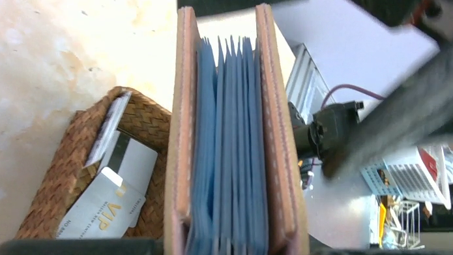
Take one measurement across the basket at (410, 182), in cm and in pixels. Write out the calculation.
Real size ≈ 23.1 cm
Edges: (367, 183), (446, 176)
Apparent size = √((446 - 367)² + (183 - 176)²) = 79 px
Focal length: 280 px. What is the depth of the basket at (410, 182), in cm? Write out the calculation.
Distance from the camera = focal length · real size / apparent size = 280 · 23.1 / 79 = 81.9 cm
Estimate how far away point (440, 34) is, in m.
0.109
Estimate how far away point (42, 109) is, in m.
0.241
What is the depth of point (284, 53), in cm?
61.8
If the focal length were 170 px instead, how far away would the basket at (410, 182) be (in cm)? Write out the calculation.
Distance from the camera = focal length · real size / apparent size = 170 · 23.1 / 79 = 49.7 cm
